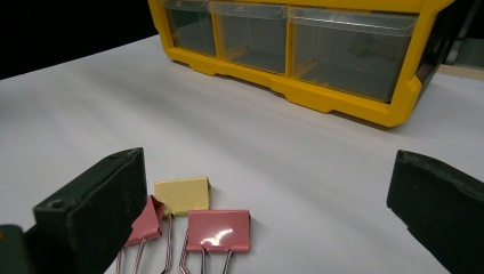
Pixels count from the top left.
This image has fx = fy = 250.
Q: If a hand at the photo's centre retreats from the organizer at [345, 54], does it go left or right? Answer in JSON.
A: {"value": "left"}
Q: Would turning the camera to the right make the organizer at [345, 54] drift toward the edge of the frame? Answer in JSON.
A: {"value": "no"}
